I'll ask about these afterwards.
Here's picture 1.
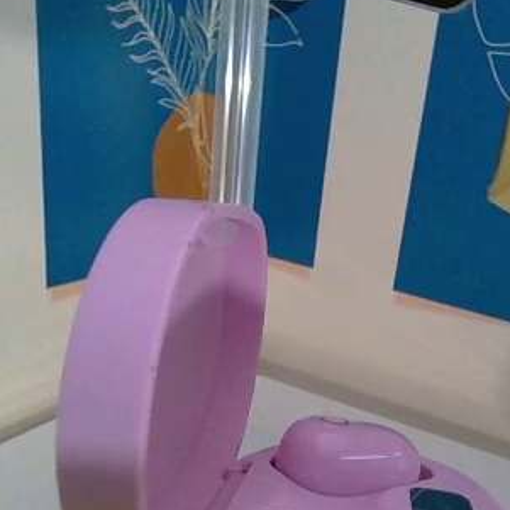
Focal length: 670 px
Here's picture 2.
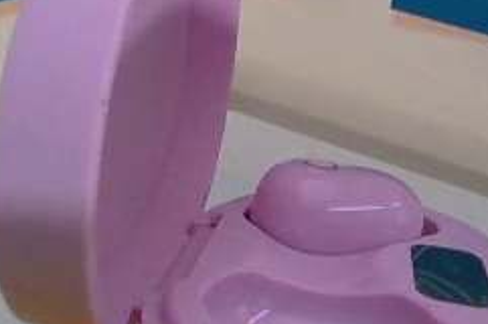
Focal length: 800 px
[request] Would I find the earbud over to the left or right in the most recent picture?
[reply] Right.
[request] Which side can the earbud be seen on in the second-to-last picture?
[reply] Right.
